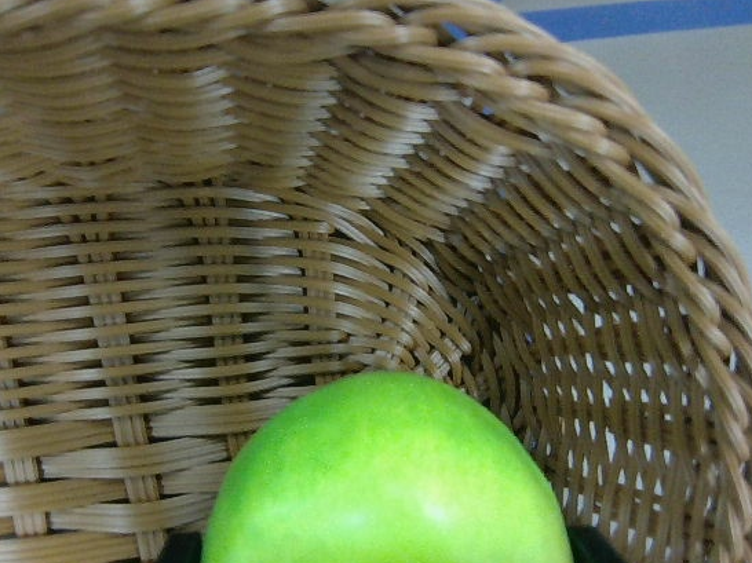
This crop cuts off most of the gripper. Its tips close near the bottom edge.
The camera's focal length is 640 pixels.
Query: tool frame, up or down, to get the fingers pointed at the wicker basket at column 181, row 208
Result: up
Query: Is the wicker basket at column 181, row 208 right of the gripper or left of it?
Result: left
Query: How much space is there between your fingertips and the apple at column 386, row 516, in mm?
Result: 46
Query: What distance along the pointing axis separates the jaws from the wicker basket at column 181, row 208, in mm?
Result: 26
